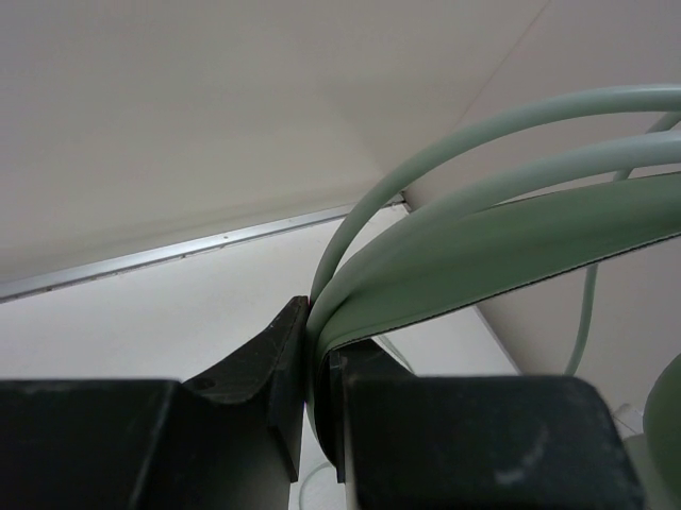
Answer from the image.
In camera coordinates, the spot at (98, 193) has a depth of 0.517 meters.
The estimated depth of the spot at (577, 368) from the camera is 0.756 meters.
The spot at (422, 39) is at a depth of 0.563 meters.
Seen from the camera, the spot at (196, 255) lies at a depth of 0.669 meters.
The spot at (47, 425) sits 0.031 meters from the camera.
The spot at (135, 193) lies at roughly 0.551 meters from the camera.
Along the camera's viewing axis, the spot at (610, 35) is 0.590 meters out.
